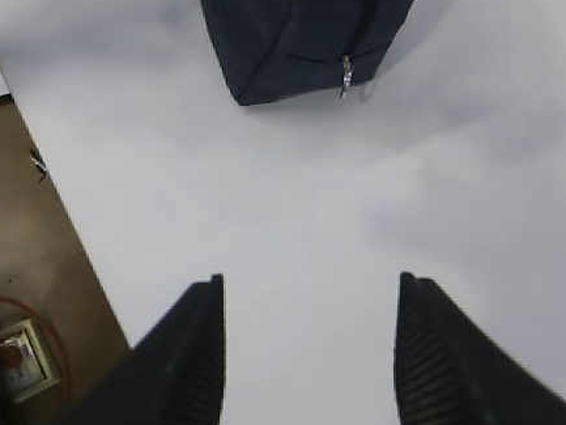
pixel (5, 305) behind pixel (394, 253) (depth): 28 inches
pixel (143, 47) depth (from camera): 21 inches
pixel (277, 38) depth: 18 inches
pixel (191, 7) depth: 22 inches
pixel (217, 213) distance from lens: 19 inches
pixel (153, 254) depth: 19 inches
real distance pixel (191, 7) to pixel (153, 254): 9 inches
